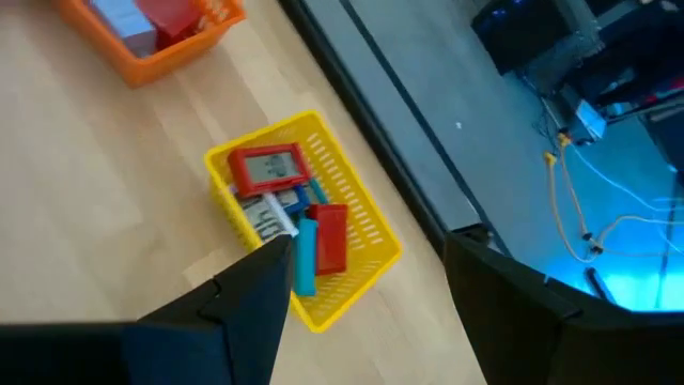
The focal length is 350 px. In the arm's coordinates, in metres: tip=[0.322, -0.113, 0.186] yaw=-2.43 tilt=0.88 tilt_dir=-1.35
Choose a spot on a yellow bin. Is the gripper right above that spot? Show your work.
Yellow bin: pixel (363, 231)
Going straight down, the gripper lands at: (224, 299)
Error right in the image ~ 0.113 m
Error up in the image ~ 0.064 m
Image right, in the arm's axes = (cos(yaw), sin(yaw)) = (cos(-2.43), sin(-2.43)) = (-0.757, -0.653)
Image up, in the arm's axes = (-sin(yaw), cos(yaw)) = (0.653, -0.757)
Move = error right * image right + error up * image up = 0.113 * (-0.757, -0.653) + 0.064 * (0.653, -0.757) = (-0.044, -0.122) m
New position = tip + move = (0.322, -0.113) + (-0.044, -0.122) = (0.278, -0.235) m
Length of the move = sqrt((-0.044)**2 + (-0.122)**2) = 0.130 m
Lined up (within 0.02 m)? 0.130 >= 0.02, so no
